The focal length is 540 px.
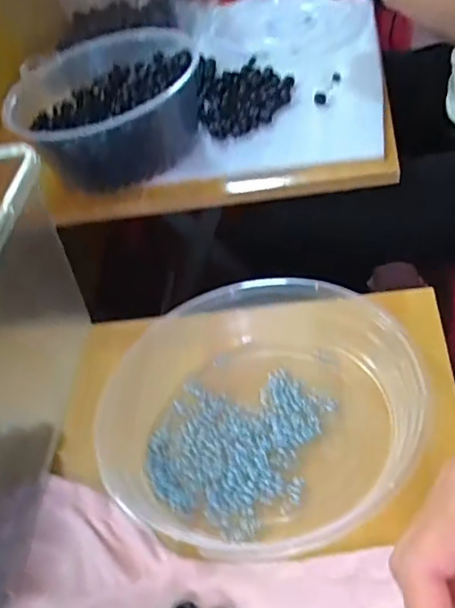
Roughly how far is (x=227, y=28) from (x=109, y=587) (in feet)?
2.838

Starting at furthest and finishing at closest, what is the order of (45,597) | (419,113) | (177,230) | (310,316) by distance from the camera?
(177,230)
(419,113)
(310,316)
(45,597)

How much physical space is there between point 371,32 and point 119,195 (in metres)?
0.406

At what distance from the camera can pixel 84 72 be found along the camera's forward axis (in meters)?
0.821

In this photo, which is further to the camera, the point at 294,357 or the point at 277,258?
the point at 277,258

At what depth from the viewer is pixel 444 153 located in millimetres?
681

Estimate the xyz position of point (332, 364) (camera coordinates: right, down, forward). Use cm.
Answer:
(7.6, 4.6, 38.8)

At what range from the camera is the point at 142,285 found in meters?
0.902

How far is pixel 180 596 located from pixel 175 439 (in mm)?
107

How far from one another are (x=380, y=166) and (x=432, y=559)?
0.508 metres

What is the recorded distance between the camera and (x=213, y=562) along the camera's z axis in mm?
290

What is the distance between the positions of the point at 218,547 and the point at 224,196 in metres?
0.460

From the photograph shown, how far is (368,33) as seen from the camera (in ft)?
2.640

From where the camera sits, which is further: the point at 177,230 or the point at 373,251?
the point at 177,230

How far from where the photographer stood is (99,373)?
16.84 inches

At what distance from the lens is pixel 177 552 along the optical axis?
297 mm

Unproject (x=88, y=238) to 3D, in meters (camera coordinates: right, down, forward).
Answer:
(-0.206, -0.087, 0.868)

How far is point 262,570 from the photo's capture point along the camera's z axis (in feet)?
0.925

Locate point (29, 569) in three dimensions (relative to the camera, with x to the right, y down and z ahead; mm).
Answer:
(-122, 163, 315)

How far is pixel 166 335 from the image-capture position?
1.406 feet

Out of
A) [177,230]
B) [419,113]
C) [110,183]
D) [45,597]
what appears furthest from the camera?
[177,230]

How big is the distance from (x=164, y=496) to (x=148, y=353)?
130mm

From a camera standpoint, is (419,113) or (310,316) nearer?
(310,316)
